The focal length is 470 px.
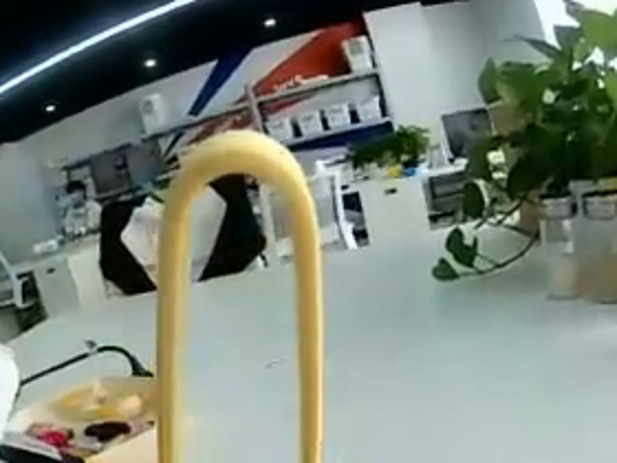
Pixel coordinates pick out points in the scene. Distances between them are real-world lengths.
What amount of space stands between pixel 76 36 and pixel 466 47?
156.95 inches

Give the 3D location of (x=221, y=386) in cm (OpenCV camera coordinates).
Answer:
(-9.7, 17.8, 50.3)

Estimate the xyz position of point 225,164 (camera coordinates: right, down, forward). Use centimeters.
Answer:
(-1.2, -1.0, 6.7)

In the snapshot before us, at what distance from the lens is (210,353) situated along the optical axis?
24.46 inches

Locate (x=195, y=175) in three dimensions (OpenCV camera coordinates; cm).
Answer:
(-1.7, -0.8, 6.7)

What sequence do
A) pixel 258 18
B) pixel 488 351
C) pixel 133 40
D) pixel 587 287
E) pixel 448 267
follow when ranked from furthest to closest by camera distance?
pixel 258 18
pixel 133 40
pixel 448 267
pixel 587 287
pixel 488 351

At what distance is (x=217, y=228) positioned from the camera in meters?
1.208

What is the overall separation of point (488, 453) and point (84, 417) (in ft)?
1.357

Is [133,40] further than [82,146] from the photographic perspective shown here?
No

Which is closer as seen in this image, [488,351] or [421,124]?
[488,351]

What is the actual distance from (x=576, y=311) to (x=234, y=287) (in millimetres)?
711

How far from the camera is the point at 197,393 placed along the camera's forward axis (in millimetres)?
496

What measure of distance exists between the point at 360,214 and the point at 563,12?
7.685ft

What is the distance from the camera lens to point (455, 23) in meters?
4.663

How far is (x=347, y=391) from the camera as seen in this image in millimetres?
434

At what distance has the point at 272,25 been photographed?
487.5 cm

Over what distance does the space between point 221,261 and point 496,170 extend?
30.17 inches

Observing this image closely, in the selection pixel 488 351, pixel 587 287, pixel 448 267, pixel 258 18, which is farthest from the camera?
pixel 258 18

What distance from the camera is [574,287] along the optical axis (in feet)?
1.643

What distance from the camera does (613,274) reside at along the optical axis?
45.3 cm

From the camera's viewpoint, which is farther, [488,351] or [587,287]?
[587,287]

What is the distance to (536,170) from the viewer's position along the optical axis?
56.1 cm

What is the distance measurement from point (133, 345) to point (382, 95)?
14.880 feet
